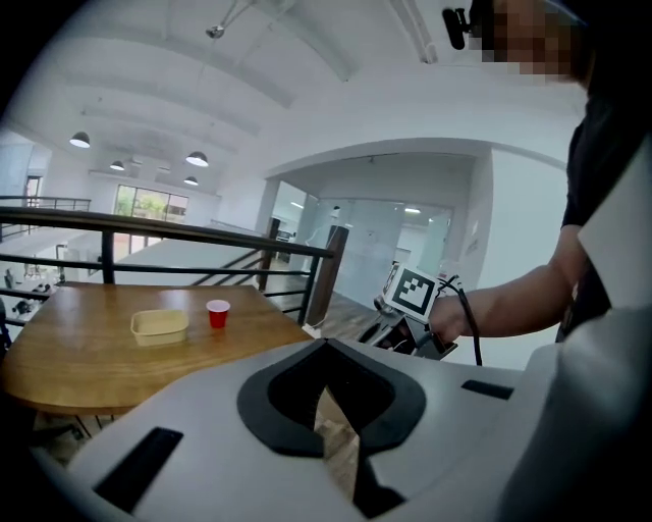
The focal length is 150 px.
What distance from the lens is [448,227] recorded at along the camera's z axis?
226.0cm

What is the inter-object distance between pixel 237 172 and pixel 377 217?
399.1 cm

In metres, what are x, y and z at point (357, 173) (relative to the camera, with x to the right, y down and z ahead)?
(0.722, -2.002, 3.162)

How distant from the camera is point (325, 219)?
416.1 cm

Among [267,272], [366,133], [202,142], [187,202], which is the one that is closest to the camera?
[267,272]

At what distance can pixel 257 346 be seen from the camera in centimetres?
41.6

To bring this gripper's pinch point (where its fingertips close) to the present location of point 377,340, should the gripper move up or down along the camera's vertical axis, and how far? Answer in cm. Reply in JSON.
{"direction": "down", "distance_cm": 6.5}

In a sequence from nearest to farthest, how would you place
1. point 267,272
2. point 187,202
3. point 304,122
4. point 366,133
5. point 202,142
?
1. point 267,272
2. point 366,133
3. point 304,122
4. point 202,142
5. point 187,202

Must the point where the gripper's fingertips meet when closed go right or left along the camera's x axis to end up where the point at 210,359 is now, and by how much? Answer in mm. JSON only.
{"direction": "left", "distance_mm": 306}

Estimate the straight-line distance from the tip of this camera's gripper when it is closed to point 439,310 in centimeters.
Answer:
19.0

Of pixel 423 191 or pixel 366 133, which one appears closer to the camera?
pixel 366 133

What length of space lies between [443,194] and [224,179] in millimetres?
6455

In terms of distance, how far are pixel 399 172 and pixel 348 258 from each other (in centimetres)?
216.3

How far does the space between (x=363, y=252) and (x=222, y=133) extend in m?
4.90

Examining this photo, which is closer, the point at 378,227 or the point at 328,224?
the point at 378,227

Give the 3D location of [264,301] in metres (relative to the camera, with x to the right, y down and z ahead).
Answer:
(-0.297, 0.190, 0.717)

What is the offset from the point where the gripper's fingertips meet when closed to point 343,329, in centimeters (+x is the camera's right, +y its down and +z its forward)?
(25.3, 88.2, 192.7)

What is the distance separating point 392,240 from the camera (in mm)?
3002

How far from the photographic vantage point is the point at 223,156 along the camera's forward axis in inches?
158.51

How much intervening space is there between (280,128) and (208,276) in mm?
3014

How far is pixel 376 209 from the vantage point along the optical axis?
3.25 metres

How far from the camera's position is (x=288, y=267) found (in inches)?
170.30

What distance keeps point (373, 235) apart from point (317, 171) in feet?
6.80

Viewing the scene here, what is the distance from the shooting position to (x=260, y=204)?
3158 millimetres

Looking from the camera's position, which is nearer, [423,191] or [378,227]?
[423,191]

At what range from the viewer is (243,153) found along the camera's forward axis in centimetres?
362.7

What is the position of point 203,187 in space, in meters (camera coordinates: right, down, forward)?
(-4.769, -2.966, 4.772)
